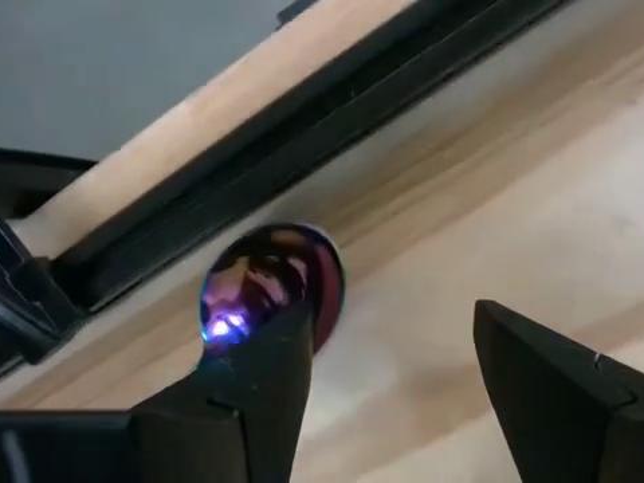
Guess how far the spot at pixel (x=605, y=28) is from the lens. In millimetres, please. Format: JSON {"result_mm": 112}
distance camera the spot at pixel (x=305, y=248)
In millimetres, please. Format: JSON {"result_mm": 122}
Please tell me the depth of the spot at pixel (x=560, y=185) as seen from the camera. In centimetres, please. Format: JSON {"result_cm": 11.8}
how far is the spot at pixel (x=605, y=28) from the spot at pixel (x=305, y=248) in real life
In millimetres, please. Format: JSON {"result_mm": 102}
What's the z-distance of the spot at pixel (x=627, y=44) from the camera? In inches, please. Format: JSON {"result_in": 4.4}
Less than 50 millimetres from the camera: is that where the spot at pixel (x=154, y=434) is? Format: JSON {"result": true}
